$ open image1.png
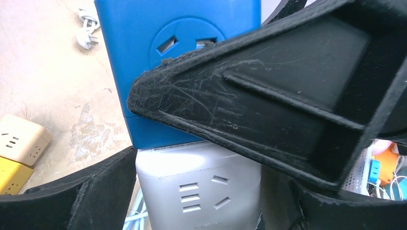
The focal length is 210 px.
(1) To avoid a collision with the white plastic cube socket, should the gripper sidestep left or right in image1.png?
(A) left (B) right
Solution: (B)
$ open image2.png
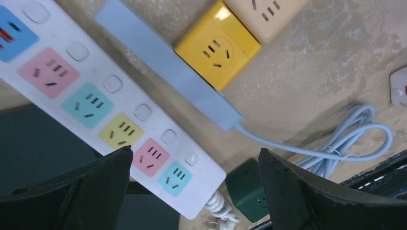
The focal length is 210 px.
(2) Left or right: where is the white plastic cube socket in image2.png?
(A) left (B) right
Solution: (B)
